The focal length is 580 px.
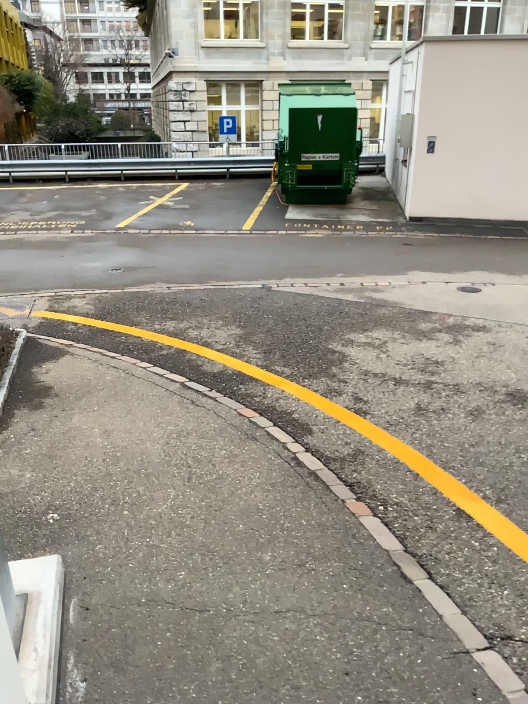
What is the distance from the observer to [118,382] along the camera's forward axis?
4.61 metres

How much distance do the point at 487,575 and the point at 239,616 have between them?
1.15 meters

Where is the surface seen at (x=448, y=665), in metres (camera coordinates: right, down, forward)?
(0.69, 1.20, 2.18)

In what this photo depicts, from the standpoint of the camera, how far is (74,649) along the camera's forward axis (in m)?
2.25

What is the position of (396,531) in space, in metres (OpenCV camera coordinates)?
(0.67, 0.94, 2.92)

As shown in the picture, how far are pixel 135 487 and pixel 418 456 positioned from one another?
1.68m

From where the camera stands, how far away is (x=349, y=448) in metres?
3.72

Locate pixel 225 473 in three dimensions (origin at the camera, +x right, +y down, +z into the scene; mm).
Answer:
(-219, 753, 3406)

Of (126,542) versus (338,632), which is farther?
(126,542)

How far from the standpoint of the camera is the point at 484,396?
444cm

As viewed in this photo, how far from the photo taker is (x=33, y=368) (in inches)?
190

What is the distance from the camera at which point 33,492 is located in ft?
10.5

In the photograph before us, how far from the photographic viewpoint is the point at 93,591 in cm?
252

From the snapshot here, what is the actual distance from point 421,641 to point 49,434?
259 cm

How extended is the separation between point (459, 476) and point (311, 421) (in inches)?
42.3

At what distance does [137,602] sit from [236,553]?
0.51 m

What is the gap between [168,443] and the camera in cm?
373

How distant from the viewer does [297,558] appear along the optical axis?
2729mm

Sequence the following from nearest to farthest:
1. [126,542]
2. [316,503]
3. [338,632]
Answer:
[338,632] → [126,542] → [316,503]

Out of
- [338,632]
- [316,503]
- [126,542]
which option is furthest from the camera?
[316,503]

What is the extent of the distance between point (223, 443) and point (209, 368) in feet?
4.09
